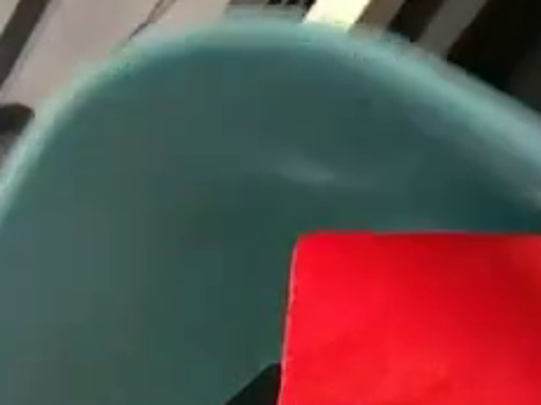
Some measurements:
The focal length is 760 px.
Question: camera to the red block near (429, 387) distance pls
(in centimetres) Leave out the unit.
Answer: 7.3

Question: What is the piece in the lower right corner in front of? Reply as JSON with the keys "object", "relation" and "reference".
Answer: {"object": "red piece", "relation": "in front of", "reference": "teal curved surface"}

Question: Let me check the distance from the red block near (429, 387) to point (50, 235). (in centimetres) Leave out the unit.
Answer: 6.7

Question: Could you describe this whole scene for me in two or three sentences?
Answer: A large, smooth teal surface with a rounded rim fills most of the view, and a bright red, square-cornered piece covers the lower right. A small dark tip shows at the bottom edge, next to the red piece. Behind the rim is a blurry background of light and dark stripes.

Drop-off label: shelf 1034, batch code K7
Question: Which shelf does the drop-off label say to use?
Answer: Shelf 1034

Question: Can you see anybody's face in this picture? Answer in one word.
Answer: No

